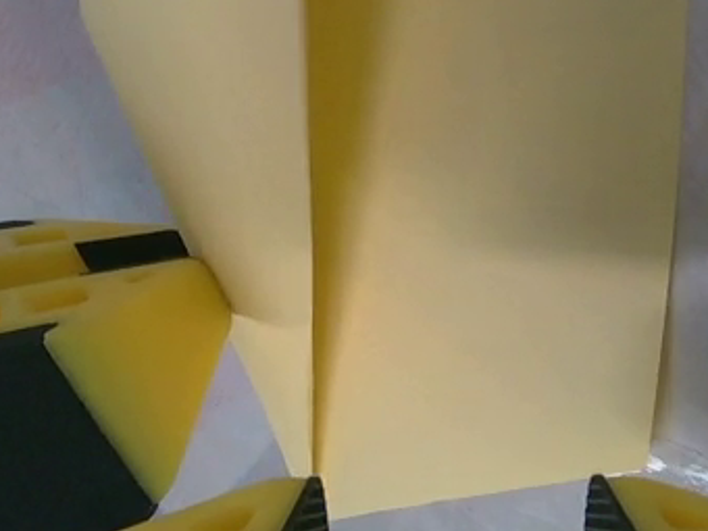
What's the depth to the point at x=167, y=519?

3.2 in

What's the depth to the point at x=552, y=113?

3.5 in

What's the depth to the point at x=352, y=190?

4.7 in

